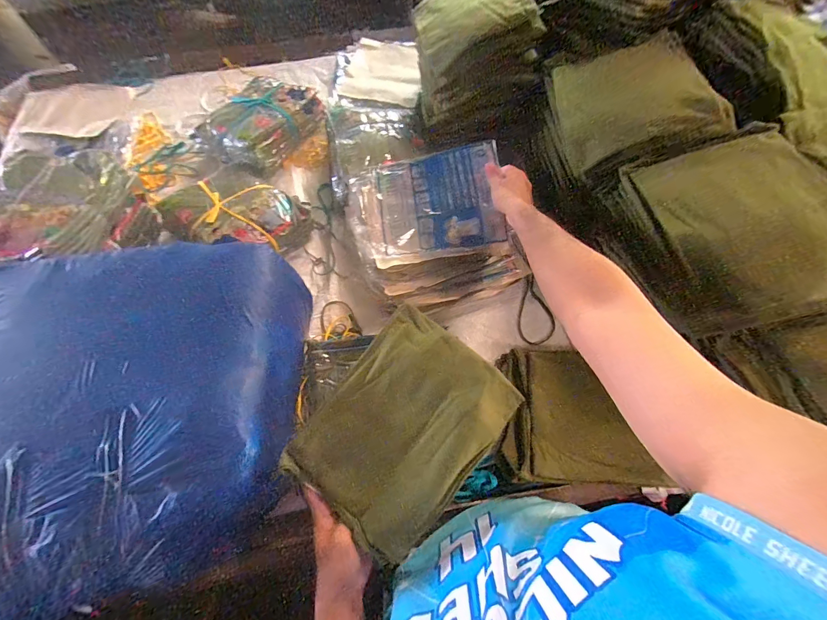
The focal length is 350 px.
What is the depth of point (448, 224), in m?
0.670
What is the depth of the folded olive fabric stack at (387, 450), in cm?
44.2
